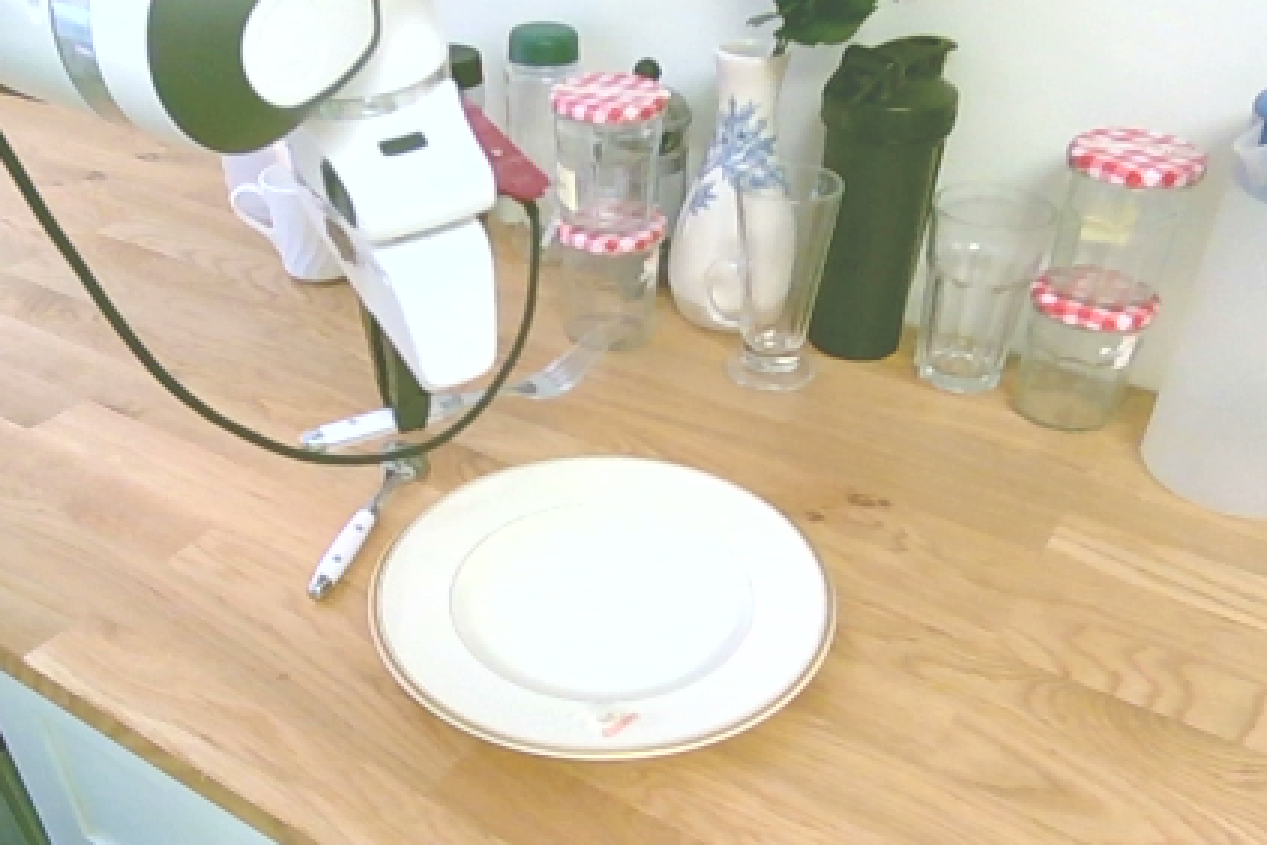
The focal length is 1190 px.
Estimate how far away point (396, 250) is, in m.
0.509
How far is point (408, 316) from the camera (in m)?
0.520
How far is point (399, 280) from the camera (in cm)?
51.0
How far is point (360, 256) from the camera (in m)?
0.579
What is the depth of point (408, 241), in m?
0.511
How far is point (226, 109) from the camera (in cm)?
41.9
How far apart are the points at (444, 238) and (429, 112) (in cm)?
5.6
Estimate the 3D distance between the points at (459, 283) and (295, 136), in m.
0.095
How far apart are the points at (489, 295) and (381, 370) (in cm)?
14.6
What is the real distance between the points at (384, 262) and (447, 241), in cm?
2.9
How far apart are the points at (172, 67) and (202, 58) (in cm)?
1.1
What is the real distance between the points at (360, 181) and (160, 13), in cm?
11.7
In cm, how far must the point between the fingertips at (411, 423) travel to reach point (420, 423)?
1.0
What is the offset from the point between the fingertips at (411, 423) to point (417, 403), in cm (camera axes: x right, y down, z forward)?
0.7, -0.9, -2.3
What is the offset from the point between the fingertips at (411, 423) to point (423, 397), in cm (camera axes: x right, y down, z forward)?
1.0, -1.2, -2.5
